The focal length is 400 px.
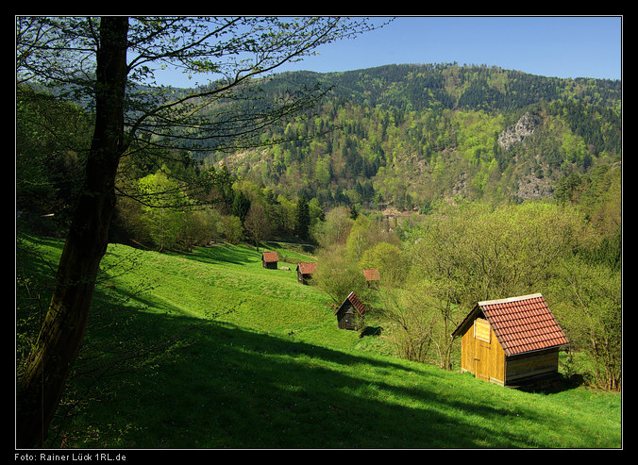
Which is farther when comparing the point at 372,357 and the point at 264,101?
the point at 372,357

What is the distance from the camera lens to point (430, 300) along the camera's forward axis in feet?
75.5

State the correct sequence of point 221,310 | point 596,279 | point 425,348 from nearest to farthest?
point 596,279 < point 425,348 < point 221,310

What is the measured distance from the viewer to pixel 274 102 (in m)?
5.52

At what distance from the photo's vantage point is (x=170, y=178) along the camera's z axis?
593 cm

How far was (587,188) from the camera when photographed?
66.8 metres

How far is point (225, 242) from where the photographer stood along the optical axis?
2756 inches

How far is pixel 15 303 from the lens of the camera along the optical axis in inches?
184

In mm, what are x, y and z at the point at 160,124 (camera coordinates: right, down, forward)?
(-2123, -1458, 5406)

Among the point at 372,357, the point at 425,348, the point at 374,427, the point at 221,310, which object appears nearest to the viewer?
the point at 374,427

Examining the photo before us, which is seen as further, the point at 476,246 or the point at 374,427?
the point at 476,246

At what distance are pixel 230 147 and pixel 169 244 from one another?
4695 cm

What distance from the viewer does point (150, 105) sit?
5250 mm

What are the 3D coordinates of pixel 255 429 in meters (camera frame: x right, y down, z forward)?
(-1.27, 3.94, 8.03)

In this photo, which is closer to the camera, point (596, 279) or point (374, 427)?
point (374, 427)

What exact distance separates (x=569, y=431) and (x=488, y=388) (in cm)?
455

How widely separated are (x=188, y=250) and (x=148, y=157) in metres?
50.4

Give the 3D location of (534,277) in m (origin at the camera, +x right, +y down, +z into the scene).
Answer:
(15.53, 3.26, 28.98)

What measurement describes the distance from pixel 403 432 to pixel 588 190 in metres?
70.1

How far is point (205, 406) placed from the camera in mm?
8844

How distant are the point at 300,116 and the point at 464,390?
12.2 metres

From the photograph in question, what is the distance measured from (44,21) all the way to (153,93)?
1.55 m

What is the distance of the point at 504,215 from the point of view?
31.8m
